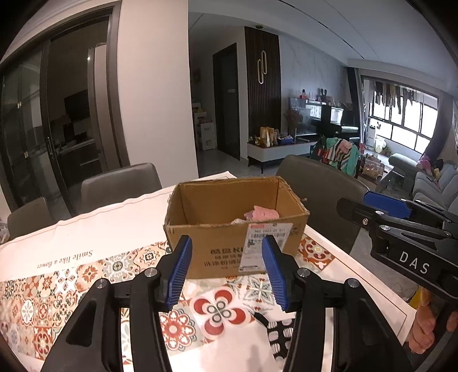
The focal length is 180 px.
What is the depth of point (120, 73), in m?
0.91
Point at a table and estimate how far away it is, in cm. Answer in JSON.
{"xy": [124, 221], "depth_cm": 50.0}
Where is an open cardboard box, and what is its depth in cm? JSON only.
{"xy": [229, 226], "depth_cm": 25.6}
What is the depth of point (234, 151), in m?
3.17
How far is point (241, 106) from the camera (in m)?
2.54
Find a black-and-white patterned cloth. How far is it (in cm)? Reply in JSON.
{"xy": [279, 333], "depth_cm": 20.2}
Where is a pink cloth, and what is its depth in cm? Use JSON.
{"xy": [262, 213], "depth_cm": 38.7}
